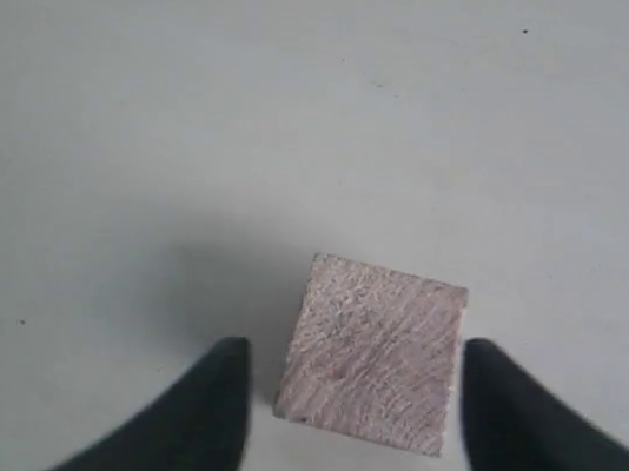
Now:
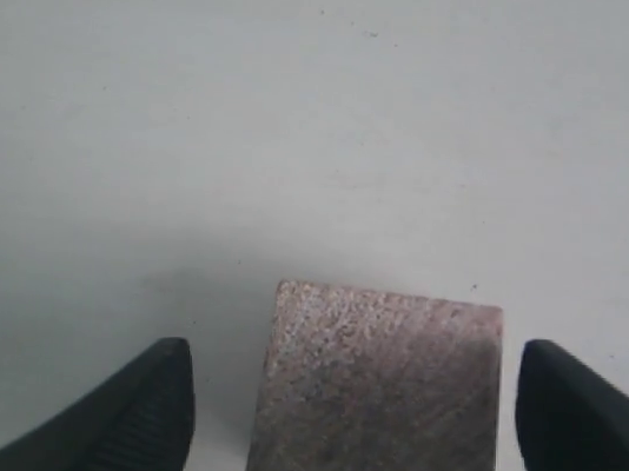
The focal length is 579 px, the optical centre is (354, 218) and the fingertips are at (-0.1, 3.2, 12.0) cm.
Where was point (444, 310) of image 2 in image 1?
[430, 286]
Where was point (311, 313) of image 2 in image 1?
[337, 278]
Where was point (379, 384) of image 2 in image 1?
[380, 331]
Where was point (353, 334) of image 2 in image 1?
[366, 296]
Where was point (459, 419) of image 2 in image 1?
[433, 359]
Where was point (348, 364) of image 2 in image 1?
[360, 315]
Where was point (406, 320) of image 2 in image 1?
[403, 290]
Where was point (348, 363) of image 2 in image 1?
[360, 314]
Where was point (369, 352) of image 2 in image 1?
[375, 309]
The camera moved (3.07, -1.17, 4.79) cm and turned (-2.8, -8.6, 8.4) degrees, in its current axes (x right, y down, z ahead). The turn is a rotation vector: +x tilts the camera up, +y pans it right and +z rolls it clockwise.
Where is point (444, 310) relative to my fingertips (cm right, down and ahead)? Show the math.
Same point in image 1: (430, 286)
Lens distortion: small
Corrected for the turn = (430, 286) rotated by (2.8, 8.6, -8.4) degrees = (528, 241)
Disparity in x = 528 - 444 = 84 px
Pixels from centre = 528 - 354 = 174 px
Depth = (focal length * move right - pixels from centre * move ahead) / disparity = (579 * 3.07 - 174 * 4.79) / 84 = (1777.53 - 833.46) / 84 = 944.07 / 84 = 11.2 cm
Right of the camera = (x - centre x) * depth / focal length = (444 - 354) * 11.2 / 579 = 1.7 cm
Down from the camera = (y - centre y) * depth / focal length = (310 - 218) * 11.2 / 579 = 1.8 cm
From the fingertips = (right, down, depth) - fingertips = (1.7, 1.8, 11.2) - (-0.1, 3.2, 12.0) = (1.8, -1.4, -0.8) cm
Would closing now pinch that exact spot? maybe
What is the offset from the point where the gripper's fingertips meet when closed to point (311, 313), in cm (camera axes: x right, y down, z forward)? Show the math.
Same point in image 1: (337, 278)
Lens distortion: small
Corrected for the turn = (337, 278) rotated by (2.8, 8.6, -8.4) degrees = (431, 245)
Disparity in x = 431 - 311 = 120 px
Pixels from centre = 431 - 354 = 77 px
Depth = (focal length * move right - pixels from centre * move ahead) / disparity = (579 * 3.07 - 77 * 4.79) / 120 = (1777.53 - 368.83) / 120 = 1408.7 / 120 = 11.7 cm
Right of the camera = (x - centre x) * depth / focal length = (311 - 354) * 11.7 / 579 = -0.9 cm
Down from the camera = (y - centre y) * depth / focal length = (313 - 218) * 11.7 / 579 = 1.9 cm
From the fingertips = (right, down, depth) - fingertips = (-0.9, 1.9, 11.7) - (-0.1, 3.2, 12.0) = (-0.8, -1.3, -0.3) cm
Would closing now pinch that exact spot? maybe
